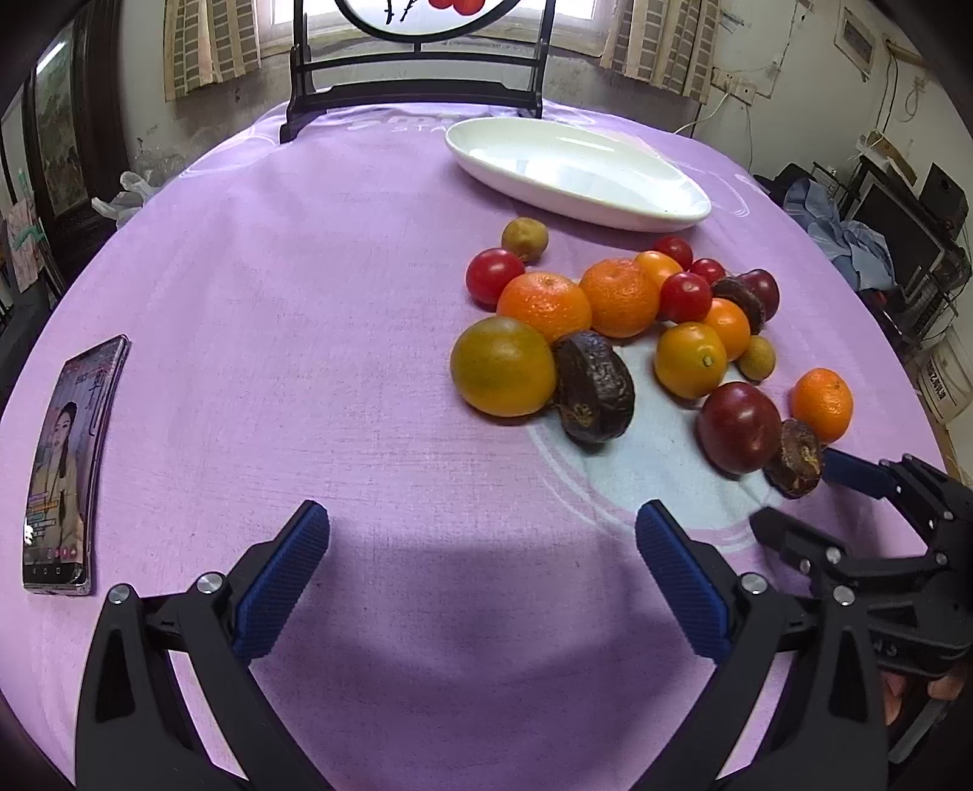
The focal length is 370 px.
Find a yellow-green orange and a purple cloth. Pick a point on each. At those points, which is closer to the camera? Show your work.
Yellow-green orange: at (502, 364), depth ≈ 13.2 cm
Purple cloth: at (481, 630), depth ≈ 10.7 cm
Comparison: 10.7 < 13.2
Closer to the camera: purple cloth
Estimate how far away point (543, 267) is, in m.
0.216
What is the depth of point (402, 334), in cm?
17.5
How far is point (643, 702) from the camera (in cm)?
9.1
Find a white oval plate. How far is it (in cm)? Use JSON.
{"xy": [569, 171], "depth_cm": 31.3}
